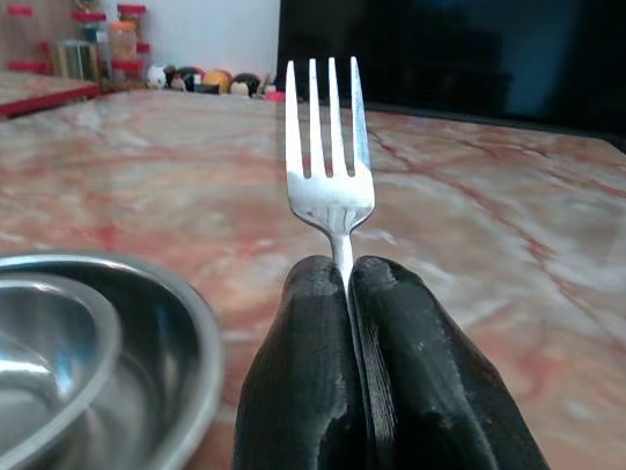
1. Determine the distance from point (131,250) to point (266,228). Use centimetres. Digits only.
10.9
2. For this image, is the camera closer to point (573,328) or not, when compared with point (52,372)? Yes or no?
No.
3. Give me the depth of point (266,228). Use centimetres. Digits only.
39.3
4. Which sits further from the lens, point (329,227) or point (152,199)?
point (152,199)
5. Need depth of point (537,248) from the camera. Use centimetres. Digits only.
39.9
